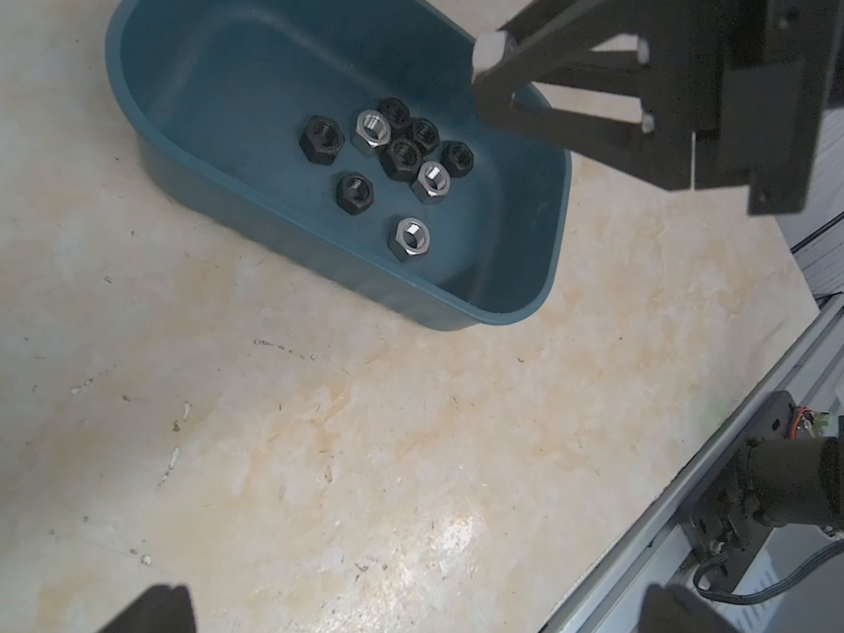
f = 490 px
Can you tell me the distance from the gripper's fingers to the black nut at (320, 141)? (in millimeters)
255

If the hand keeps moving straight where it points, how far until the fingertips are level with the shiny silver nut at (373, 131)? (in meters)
0.28

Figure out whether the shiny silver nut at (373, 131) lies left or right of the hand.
left

